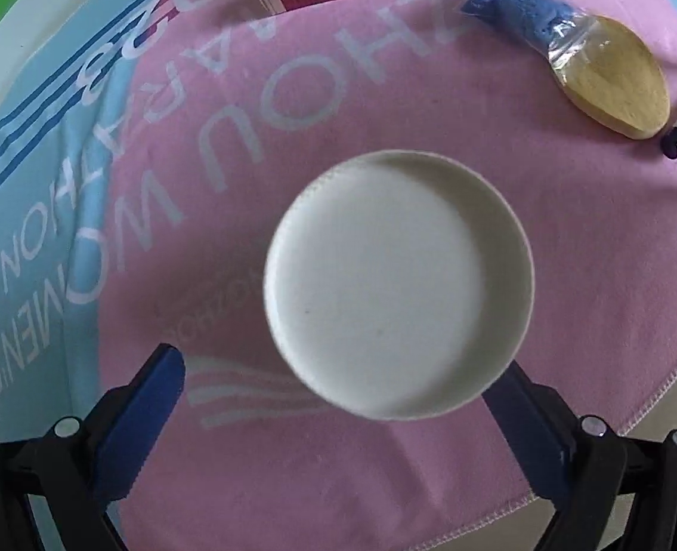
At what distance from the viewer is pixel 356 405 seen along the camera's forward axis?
0.07m

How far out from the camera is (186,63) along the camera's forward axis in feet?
0.65

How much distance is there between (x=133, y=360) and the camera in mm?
183

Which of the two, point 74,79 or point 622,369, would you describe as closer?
point 622,369

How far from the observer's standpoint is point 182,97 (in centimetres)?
19.6

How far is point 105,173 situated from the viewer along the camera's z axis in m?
0.20

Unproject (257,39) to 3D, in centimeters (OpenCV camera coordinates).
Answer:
(-4.9, -14.3, 18.7)

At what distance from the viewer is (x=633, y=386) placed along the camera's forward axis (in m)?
0.12

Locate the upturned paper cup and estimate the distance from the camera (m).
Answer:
(398, 283), 0.071 m

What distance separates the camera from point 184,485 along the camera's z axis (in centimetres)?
16.8

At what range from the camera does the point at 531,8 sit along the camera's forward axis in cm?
12.5

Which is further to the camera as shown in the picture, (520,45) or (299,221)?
(520,45)

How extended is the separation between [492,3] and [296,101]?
11.7 cm

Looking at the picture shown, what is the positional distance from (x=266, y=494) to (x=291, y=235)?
146 millimetres

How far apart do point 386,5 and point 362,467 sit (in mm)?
241

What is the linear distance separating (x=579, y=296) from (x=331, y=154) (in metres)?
0.13

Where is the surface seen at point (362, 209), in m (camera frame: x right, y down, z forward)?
(0.005, -0.013, 0.073)

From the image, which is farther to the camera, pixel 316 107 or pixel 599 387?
pixel 316 107
